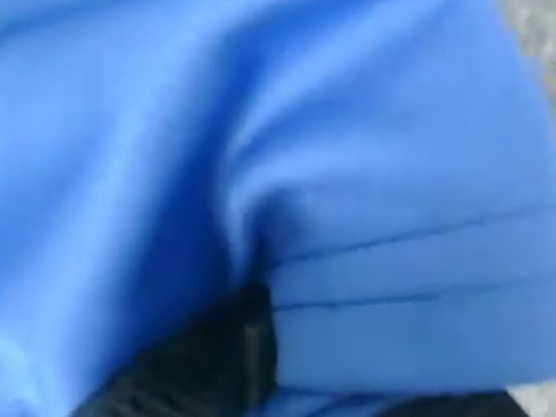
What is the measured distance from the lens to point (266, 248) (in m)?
0.111

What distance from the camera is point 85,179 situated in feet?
0.362

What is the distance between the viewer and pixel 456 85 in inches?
4.04

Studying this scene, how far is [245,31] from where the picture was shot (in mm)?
104

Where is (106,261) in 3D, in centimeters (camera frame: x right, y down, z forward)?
(-2.6, 0.8, 11.4)

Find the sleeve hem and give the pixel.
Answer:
[435, 264]

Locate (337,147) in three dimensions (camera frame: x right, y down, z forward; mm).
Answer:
(9, -9, 104)

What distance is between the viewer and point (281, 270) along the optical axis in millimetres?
110

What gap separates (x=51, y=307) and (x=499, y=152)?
0.072 metres

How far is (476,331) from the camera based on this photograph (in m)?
0.100

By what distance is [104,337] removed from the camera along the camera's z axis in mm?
117

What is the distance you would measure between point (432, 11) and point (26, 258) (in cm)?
7.1

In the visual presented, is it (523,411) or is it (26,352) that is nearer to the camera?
(523,411)

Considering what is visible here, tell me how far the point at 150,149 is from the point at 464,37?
4.9 cm

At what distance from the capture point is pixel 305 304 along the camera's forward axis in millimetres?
107
